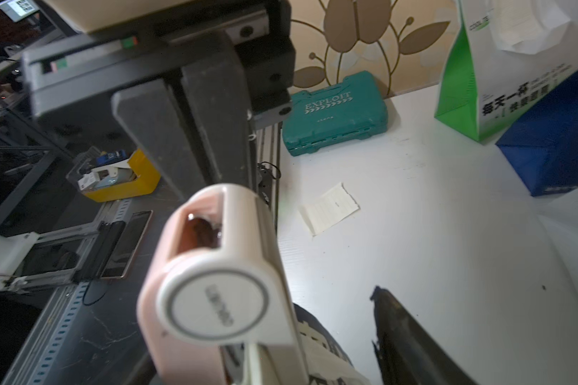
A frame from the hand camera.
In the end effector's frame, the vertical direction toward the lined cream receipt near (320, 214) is down.
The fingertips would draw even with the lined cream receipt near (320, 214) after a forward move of 32.8 centimeters.
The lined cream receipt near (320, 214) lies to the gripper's right.
